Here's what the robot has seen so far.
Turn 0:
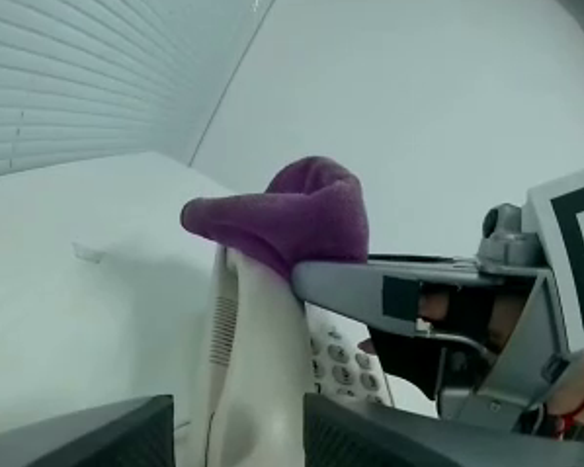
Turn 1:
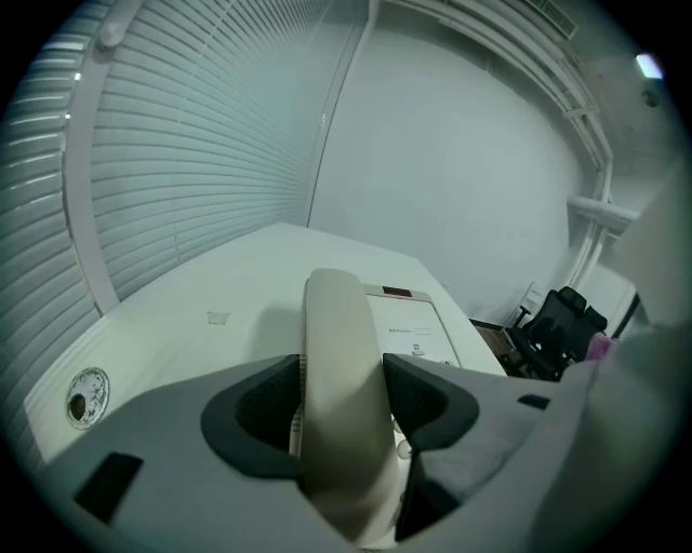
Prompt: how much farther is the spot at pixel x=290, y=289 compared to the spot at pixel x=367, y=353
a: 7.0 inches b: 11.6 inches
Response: a

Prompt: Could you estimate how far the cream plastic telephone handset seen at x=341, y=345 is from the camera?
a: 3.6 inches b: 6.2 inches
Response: a

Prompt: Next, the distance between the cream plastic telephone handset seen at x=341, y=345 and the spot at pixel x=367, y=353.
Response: 0.6 inches

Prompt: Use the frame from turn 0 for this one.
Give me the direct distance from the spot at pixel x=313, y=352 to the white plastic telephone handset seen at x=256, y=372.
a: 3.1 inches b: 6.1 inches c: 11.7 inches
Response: a

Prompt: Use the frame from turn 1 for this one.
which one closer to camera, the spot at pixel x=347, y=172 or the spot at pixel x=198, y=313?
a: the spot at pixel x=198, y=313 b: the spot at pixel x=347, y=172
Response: a

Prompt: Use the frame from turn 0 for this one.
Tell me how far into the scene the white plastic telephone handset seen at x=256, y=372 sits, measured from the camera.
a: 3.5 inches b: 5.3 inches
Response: b

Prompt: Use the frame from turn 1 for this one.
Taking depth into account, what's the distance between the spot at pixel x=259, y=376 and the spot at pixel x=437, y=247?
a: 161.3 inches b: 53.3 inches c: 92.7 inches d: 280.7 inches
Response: b

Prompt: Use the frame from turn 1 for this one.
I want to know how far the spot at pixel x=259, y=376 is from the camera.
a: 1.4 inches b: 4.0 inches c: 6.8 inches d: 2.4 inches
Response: d

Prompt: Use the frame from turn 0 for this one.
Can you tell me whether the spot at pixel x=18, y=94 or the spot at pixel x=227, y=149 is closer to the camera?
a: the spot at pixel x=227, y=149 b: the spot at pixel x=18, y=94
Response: b

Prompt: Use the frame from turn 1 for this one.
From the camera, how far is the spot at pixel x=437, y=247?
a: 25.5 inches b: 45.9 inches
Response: b

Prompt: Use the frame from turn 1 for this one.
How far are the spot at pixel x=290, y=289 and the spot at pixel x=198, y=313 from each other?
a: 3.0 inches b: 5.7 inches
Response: b

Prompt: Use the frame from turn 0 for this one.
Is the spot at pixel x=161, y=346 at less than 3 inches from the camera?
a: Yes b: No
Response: b

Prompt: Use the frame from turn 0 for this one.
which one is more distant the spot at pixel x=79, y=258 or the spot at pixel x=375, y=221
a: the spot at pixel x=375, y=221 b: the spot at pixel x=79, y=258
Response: a

